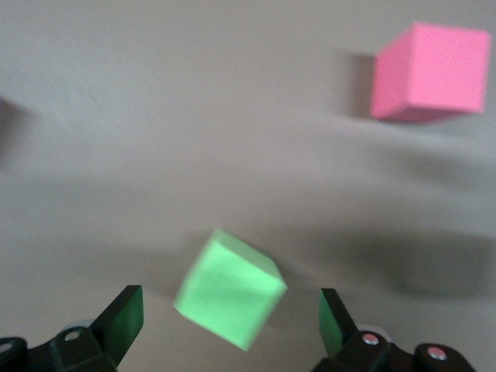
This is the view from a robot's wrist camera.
If this camera image were flipped horizontally once, which side of the pink block at (431, 73) would the green block at (233, 287) be on: right or left? Format: JSON

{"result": "right"}

A robot computes the horizontal offset from the pink block at (431, 73) to the green block at (233, 287) in image pixels, with x increasing rightward. Is that offset positive or negative? Format: JSON

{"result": "negative"}

